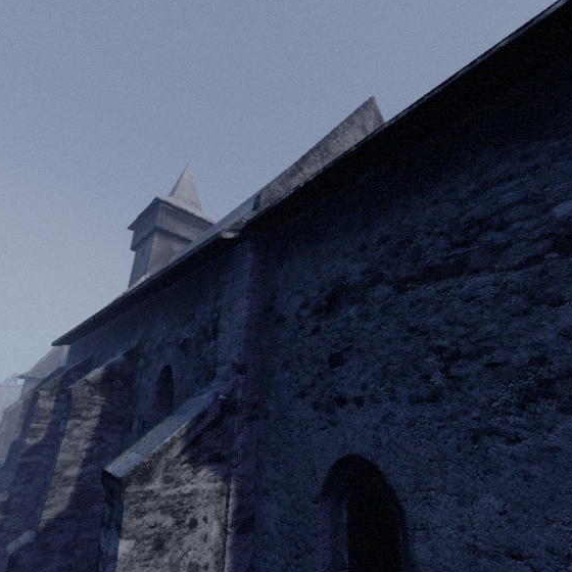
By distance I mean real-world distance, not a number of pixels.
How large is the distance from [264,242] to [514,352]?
3.72 metres

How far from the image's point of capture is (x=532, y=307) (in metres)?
2.42

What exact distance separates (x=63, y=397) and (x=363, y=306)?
1050 centimetres

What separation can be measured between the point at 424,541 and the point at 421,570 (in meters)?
0.20

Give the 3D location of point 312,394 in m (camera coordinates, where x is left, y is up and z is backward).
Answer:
(-0.30, -1.27, -3.76)

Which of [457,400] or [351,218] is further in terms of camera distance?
[351,218]

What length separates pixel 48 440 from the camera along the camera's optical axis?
30.8 ft

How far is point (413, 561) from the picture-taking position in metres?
2.53

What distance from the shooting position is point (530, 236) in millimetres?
2556

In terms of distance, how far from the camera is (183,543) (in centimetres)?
340

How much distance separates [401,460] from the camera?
2.81m

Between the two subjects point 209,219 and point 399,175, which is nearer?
point 399,175

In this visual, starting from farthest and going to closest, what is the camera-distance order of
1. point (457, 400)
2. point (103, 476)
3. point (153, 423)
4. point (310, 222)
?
point (153, 423), point (310, 222), point (103, 476), point (457, 400)

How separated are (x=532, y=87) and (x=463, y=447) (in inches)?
120

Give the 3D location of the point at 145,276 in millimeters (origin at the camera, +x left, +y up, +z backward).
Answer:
(7363, 490, -17064)

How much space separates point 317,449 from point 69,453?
18.4 ft

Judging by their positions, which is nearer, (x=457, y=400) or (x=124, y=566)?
(x=457, y=400)

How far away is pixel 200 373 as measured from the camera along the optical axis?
200 inches

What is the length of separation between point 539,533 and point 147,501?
3.36 metres

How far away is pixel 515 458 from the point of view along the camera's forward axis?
2.25 metres

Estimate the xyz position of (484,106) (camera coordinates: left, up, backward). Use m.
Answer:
(-1.85, 1.67, -3.13)

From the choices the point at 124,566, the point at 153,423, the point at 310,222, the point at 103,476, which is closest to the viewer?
the point at 124,566

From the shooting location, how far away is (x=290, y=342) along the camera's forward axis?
14.0ft
